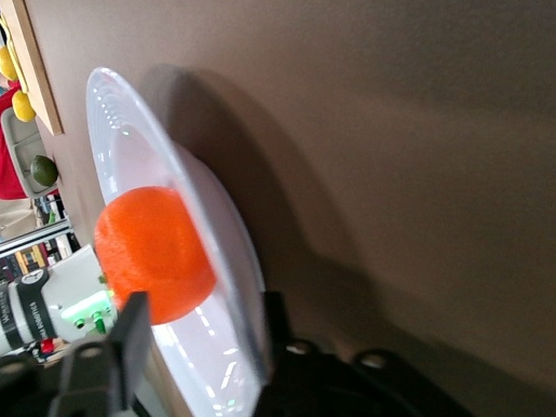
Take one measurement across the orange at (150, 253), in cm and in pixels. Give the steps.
Real span ≈ 6.4 cm
Edges: (125, 192), (177, 318)
Span in the image = √((177 - 125)² + (318 - 192)²) = 136 px
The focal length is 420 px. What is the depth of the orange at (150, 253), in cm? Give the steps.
Distance from the camera = focal length · real span / span in the image = 420 · 6.4 / 136 = 19.8 cm
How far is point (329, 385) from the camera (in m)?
0.11
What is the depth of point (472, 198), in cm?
9.2
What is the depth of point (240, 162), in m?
0.18
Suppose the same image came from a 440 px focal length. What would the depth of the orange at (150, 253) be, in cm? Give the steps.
Distance from the camera = focal length · real span / span in the image = 440 · 6.4 / 136 = 20.7 cm
